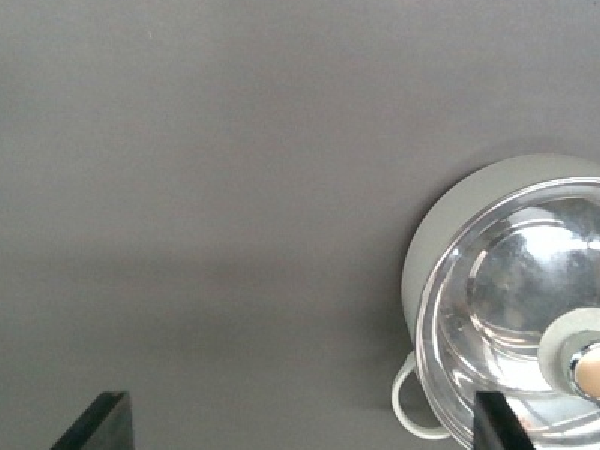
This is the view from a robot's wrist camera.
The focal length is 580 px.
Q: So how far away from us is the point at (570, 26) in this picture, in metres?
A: 0.503
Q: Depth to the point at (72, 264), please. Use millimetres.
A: 602
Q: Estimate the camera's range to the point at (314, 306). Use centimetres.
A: 58.7
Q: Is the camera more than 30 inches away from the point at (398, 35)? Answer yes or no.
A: no
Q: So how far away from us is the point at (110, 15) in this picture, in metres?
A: 0.542
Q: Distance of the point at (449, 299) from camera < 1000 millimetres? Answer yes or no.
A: yes
